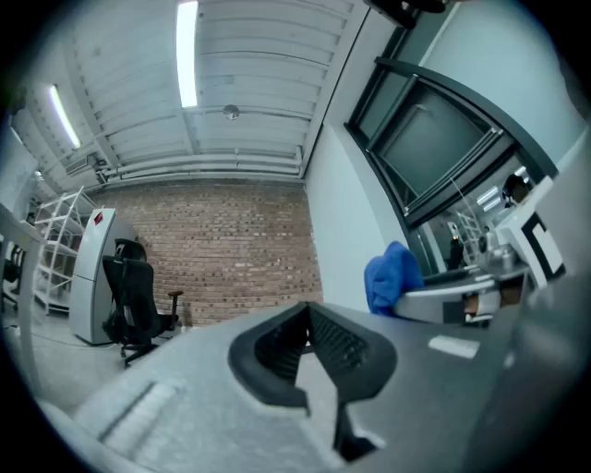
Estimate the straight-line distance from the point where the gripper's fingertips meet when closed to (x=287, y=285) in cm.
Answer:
153.8

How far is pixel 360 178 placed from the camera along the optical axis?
101.4 centimetres

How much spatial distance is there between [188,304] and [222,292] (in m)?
0.40

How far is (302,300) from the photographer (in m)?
1.51

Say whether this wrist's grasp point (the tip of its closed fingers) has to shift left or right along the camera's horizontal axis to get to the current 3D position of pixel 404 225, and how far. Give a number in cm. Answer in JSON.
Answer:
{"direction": "right", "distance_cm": 72.7}

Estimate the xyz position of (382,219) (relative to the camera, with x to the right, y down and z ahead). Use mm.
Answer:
(567, -105, 874)

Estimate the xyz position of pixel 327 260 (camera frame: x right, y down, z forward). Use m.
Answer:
(0.312, 0.301, 1.561)

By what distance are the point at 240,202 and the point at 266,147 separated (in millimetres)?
963

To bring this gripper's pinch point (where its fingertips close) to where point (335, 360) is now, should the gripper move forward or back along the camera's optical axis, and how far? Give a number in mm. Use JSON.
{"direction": "back", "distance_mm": 42}

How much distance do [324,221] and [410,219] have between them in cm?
94.3

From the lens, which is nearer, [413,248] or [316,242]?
[413,248]

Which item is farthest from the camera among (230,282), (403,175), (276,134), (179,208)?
(276,134)

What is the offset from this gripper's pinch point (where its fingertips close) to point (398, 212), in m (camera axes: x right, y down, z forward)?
(0.709, -0.212, 0.780)

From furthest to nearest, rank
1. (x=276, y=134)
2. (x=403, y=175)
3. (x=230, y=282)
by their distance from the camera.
(x=276, y=134) → (x=230, y=282) → (x=403, y=175)

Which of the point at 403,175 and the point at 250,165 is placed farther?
the point at 250,165

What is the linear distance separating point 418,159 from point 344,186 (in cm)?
66.9

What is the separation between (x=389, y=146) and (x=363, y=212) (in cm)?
73.8

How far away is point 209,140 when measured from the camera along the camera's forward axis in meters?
1.60

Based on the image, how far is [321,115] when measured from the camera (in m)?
1.41

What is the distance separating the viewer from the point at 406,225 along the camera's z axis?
2.791ft

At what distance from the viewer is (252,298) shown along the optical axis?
1.39m

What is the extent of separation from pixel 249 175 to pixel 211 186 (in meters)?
0.62

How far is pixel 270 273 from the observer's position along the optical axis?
155.0 centimetres

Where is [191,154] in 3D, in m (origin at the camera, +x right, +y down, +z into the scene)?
(-1.543, -1.141, 1.527)

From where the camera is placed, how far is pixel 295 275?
5.297ft

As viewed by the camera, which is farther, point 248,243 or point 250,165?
point 250,165

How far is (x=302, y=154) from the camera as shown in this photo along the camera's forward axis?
196.9 cm
